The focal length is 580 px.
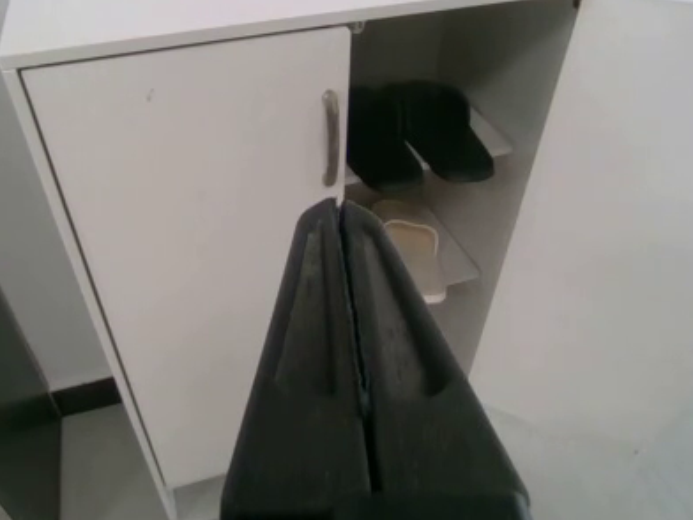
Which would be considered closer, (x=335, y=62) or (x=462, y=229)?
(x=335, y=62)

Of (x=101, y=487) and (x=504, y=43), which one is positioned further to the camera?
(x=101, y=487)

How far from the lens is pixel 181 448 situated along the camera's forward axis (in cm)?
71.0

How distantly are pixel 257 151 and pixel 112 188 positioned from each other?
0.121 m

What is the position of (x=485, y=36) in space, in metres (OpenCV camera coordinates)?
(0.159, -0.258, 0.670)

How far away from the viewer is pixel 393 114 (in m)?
0.657

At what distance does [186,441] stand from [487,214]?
1.545ft

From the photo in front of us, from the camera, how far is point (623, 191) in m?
0.610

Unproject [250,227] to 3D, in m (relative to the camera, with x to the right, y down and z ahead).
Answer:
(-0.088, -0.030, 0.517)

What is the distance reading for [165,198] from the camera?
18.46 inches

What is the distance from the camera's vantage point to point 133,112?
411 millimetres

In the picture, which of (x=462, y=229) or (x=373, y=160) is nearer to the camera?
(x=373, y=160)

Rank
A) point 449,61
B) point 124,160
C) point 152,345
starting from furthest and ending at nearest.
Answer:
1. point 449,61
2. point 152,345
3. point 124,160

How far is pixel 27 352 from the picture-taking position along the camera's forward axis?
0.850m

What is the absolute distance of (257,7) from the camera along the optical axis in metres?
0.422

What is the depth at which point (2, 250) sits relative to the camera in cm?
73.8

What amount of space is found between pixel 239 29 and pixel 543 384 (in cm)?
62.3

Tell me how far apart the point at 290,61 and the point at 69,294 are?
57.5 cm

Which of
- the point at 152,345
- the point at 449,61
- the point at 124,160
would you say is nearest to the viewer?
the point at 124,160

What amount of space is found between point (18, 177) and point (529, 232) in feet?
2.042

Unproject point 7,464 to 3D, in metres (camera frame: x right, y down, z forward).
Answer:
(-0.428, 0.259, 0.691)

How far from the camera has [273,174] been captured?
48.8 centimetres

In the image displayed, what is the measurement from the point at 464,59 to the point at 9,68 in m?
0.533
